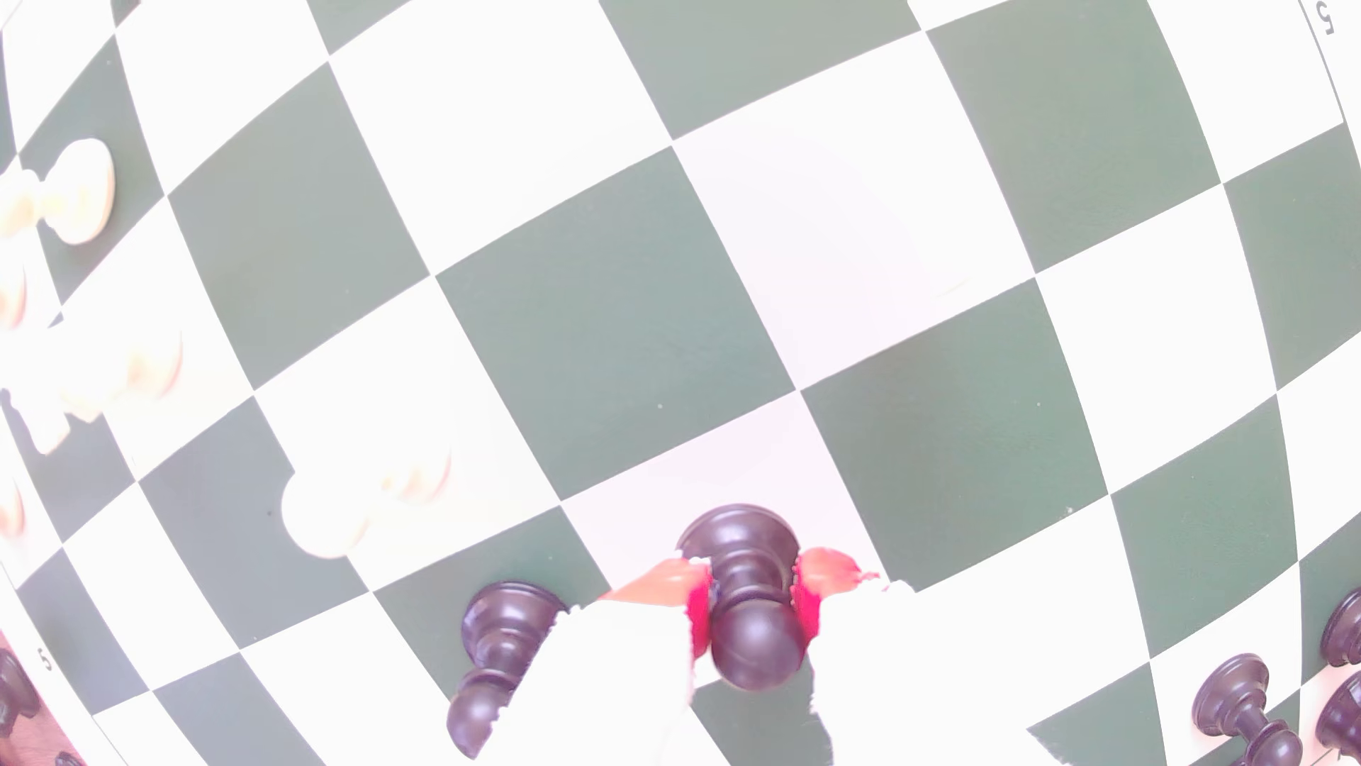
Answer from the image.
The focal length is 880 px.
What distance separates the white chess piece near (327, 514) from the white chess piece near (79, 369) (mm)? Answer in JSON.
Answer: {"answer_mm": 50}
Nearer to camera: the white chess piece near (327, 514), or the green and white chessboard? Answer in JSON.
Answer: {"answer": "white chess piece"}
